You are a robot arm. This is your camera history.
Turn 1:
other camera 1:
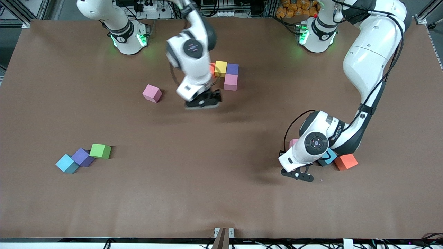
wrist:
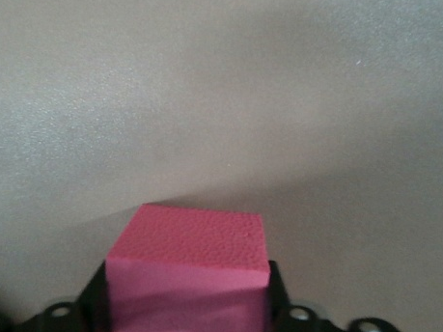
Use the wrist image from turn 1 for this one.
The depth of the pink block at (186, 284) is 13.8 cm.
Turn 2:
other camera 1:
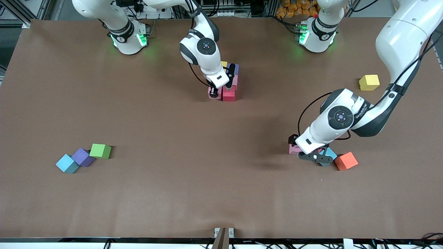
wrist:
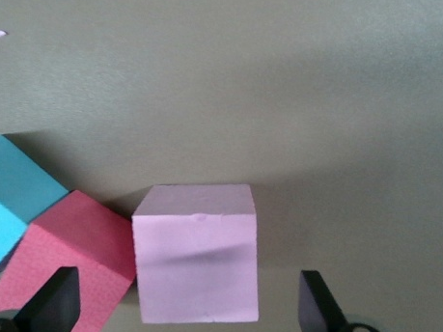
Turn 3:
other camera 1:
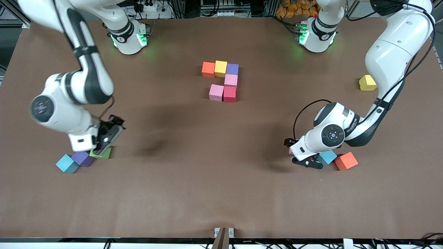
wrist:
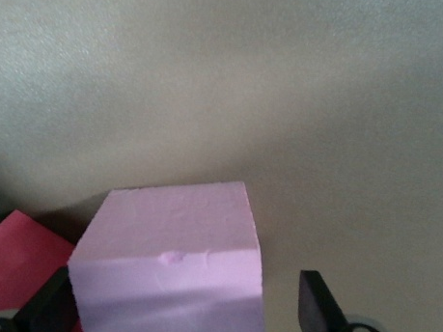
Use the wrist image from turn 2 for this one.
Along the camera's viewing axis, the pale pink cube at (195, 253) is 19.3 cm out.
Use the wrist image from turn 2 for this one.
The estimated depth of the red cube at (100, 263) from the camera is 19.5 cm.
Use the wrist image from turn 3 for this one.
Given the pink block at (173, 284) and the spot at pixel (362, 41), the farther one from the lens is the spot at pixel (362, 41).
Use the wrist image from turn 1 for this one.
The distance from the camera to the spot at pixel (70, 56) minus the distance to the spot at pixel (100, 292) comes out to 4.3 cm.
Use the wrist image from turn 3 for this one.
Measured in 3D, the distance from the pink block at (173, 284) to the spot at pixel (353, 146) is 10.4 cm.
